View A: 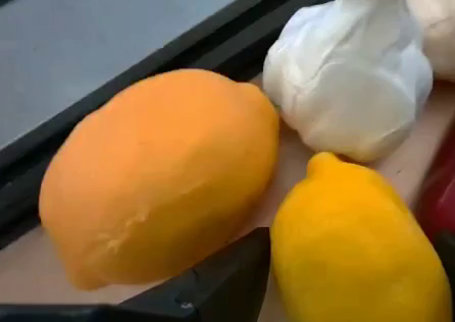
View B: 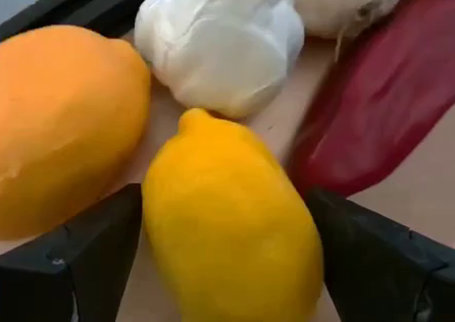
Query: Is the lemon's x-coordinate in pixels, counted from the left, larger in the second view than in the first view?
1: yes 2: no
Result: 2
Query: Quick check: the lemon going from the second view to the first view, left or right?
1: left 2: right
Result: 2
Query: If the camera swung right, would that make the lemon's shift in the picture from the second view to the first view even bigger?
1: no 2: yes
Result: 1
